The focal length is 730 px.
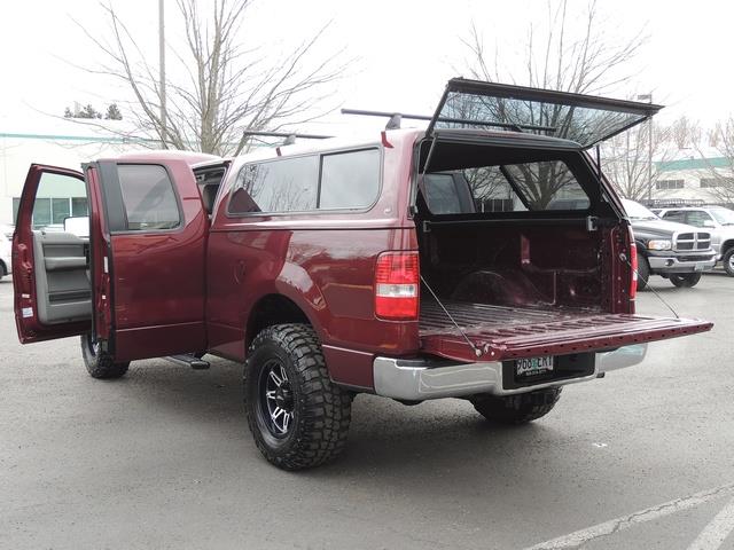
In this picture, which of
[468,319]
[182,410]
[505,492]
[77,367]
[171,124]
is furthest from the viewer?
[171,124]

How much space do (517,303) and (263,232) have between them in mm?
2050

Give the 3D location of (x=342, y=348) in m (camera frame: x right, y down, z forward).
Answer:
(-0.14, 0.41, 4.11)

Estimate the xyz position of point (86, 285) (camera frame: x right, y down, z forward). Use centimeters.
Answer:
(-240, 9, 628)

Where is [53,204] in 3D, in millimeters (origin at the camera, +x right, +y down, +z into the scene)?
(-14854, -3340, 34688)

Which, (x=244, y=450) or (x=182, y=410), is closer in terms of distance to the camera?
(x=244, y=450)

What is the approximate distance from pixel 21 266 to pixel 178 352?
156 centimetres

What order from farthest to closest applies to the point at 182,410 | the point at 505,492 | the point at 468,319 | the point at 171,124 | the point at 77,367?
the point at 171,124, the point at 77,367, the point at 182,410, the point at 468,319, the point at 505,492

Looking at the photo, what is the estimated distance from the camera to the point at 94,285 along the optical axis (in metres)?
5.46

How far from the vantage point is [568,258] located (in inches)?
206

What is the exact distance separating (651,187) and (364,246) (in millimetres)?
33414

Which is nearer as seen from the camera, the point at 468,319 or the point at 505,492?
the point at 505,492

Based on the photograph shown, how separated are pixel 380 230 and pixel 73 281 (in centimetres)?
346

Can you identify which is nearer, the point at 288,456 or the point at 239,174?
the point at 288,456

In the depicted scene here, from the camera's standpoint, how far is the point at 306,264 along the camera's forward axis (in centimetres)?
435

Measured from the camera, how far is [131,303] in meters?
5.30

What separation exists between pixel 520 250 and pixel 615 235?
835 mm

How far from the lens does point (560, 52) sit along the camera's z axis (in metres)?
18.2

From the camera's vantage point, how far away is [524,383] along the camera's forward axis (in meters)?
4.09

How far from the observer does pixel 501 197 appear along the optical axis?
5.84m

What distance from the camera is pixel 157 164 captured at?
19.0ft

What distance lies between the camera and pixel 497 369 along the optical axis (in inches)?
155

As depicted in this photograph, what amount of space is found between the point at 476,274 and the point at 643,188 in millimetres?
29517
